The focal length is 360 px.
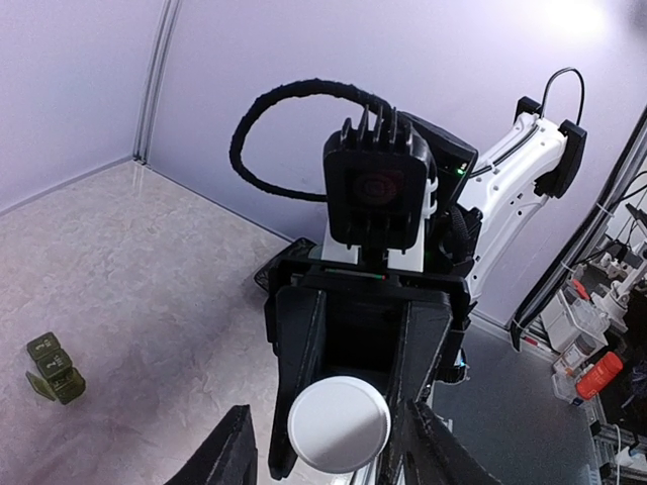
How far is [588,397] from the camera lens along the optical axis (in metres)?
0.576

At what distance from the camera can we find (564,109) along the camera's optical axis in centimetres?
52.7

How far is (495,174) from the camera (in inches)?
11.88

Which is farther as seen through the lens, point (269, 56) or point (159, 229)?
point (269, 56)

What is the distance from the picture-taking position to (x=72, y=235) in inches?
19.86

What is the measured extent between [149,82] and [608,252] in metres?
1.114

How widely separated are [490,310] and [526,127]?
1.728ft

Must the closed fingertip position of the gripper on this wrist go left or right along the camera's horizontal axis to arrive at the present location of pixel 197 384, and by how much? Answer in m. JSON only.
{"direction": "left", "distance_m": 0.158}

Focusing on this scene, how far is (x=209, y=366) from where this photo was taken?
42.9cm

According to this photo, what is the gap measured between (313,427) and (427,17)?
2.192ft

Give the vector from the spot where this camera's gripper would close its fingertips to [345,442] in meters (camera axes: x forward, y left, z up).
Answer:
(-0.003, -0.005, -0.006)

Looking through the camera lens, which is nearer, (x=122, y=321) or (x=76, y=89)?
(x=122, y=321)

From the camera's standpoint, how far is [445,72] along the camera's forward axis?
57.5 cm

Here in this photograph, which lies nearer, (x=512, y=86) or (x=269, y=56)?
(x=512, y=86)

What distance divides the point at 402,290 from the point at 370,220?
4.2 centimetres

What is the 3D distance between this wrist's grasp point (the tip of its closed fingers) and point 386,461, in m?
0.033

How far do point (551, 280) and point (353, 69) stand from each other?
59.4 cm

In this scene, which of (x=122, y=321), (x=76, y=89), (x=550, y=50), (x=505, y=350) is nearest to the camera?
(x=122, y=321)

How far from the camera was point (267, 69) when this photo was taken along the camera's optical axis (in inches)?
26.37

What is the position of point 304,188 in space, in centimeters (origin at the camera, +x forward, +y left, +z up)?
(76.1, 4.2, 11.7)

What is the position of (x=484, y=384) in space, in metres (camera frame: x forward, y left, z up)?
(0.570, -0.291, -0.257)

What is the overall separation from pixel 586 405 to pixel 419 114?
736 mm

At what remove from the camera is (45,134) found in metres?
0.525

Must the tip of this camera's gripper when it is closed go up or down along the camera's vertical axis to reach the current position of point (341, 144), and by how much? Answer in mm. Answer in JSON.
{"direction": "up", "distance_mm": 81}

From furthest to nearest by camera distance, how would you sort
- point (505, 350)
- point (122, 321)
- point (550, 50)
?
point (505, 350) > point (550, 50) > point (122, 321)

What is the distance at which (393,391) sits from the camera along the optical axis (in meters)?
0.121

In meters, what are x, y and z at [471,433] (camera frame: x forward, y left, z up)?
(0.469, -0.229, -0.297)
